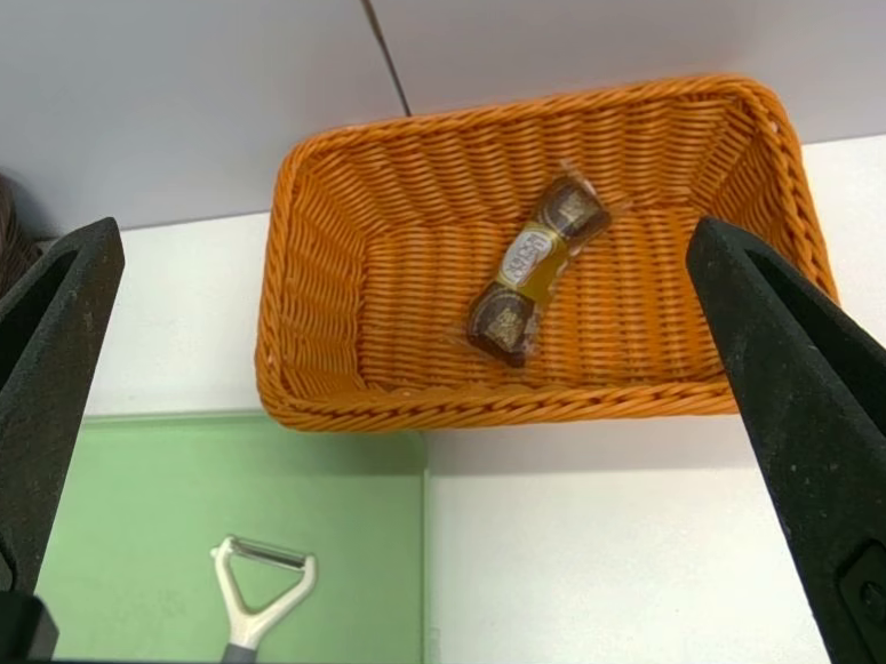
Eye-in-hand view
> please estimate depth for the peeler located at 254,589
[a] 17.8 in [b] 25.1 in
a
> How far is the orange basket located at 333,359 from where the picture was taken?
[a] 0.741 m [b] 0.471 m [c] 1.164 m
b
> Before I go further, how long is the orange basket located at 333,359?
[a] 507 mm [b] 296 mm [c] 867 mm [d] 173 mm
b
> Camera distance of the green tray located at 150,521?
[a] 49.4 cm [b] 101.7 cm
a
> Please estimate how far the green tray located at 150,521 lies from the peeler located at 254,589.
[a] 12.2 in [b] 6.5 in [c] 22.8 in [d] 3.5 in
d
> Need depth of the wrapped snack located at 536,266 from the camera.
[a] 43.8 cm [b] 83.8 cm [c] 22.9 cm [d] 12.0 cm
a
